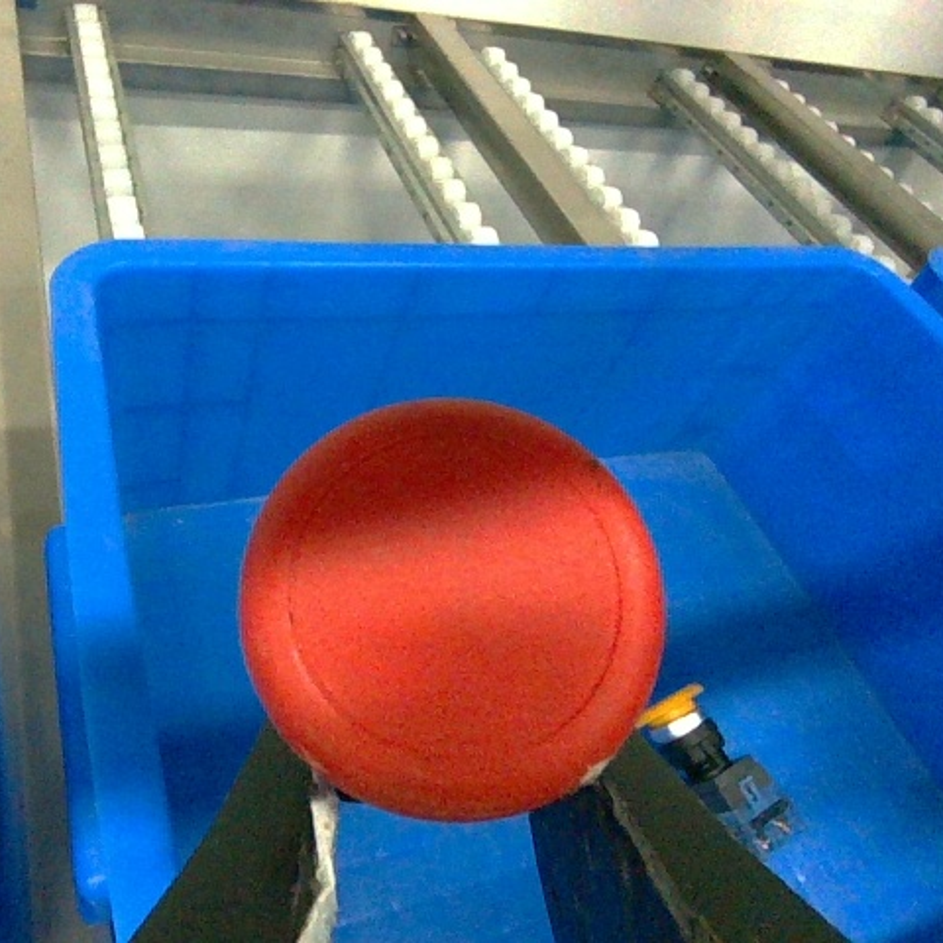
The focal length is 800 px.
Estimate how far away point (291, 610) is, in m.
0.07
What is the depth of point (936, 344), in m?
0.41
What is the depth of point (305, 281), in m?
0.32
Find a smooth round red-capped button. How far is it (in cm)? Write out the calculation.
Position in the image: (450, 600)
Edges: (242, 610), (663, 610)
Size in pixels = 663 - 242 = 421 px
Physical size ~ 3.6 cm
Depth = focal length * physical size / size in pixels = 800 * 3.6 / 421 = 6.8 cm
